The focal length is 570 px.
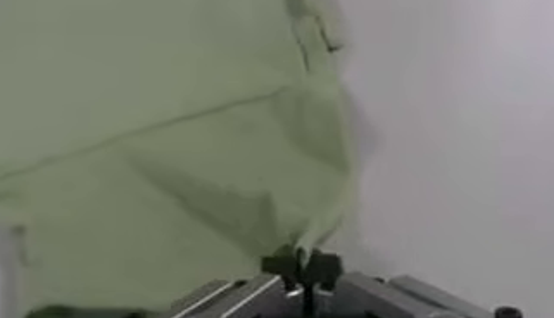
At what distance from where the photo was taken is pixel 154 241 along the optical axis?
257 mm

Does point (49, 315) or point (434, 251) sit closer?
point (49, 315)

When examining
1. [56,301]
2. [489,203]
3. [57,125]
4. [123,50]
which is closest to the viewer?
[56,301]

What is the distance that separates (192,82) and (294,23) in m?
0.11

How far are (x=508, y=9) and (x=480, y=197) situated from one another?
0.27 meters

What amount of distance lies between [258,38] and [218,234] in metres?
0.20

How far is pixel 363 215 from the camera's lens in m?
0.27

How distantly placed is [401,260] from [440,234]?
0.03 m

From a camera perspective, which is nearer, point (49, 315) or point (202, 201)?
point (49, 315)

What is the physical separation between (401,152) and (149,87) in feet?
0.54

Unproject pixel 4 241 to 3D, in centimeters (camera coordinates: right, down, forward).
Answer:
(-12.2, 3.6, 25.8)

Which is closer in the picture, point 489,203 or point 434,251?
point 434,251

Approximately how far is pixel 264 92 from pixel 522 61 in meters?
0.19

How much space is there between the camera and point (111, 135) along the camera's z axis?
323mm

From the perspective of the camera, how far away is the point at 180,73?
0.38 meters

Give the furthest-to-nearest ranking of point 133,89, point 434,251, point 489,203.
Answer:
point 133,89 > point 489,203 > point 434,251

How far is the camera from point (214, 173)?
0.29 m

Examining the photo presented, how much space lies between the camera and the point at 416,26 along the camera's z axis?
0.45m

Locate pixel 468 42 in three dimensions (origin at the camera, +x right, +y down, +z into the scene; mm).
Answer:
(145, -88, 428)

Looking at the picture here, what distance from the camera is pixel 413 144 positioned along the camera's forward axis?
32.0 centimetres

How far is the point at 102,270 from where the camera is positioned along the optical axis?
23.9 cm

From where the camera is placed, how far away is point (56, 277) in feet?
0.77

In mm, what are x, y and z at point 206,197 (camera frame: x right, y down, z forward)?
(-34, 18, 275)
